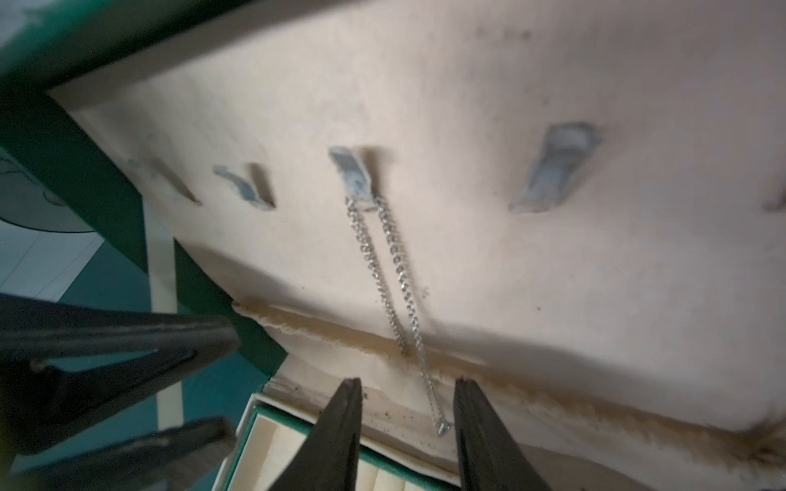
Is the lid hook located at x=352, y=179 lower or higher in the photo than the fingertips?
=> higher
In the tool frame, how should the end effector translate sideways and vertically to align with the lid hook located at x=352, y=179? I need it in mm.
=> left: 14 millimeters, up: 68 millimeters
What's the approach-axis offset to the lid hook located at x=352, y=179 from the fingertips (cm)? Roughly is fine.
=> 1 centimeter
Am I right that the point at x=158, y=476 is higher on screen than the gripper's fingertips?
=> no
